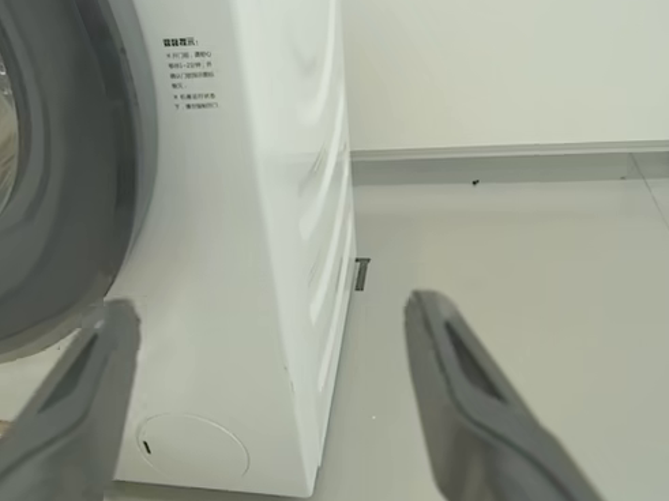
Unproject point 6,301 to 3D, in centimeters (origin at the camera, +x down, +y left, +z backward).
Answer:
(4.0, 25.2, -50.1)

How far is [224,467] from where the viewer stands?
0.637m

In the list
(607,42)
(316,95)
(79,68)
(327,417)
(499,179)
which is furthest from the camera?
(499,179)

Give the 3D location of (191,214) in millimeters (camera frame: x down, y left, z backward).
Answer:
(-25, 101, -469)

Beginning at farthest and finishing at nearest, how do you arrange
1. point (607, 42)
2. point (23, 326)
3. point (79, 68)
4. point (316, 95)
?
point (607, 42)
point (316, 95)
point (23, 326)
point (79, 68)

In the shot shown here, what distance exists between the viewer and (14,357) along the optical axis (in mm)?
538

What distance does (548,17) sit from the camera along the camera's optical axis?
1.013 meters

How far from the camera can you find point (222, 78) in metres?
0.409

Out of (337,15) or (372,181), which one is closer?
(337,15)

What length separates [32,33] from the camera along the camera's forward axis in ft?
1.244

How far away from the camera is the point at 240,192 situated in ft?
1.492

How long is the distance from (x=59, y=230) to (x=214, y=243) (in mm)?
109

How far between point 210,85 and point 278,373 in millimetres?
248

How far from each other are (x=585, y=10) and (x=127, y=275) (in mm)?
807

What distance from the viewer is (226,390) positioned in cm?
57.2

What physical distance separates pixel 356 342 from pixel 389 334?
4.4 cm

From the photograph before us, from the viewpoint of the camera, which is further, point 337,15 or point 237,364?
point 337,15

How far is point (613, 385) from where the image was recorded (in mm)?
790

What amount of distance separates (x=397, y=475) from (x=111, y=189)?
1.434 ft

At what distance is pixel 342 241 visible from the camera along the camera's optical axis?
0.833 metres

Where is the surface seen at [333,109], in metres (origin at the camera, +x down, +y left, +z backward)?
(-0.156, 0.003, -0.748)

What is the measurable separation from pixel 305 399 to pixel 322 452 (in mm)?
118

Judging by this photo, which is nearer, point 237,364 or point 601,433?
point 237,364
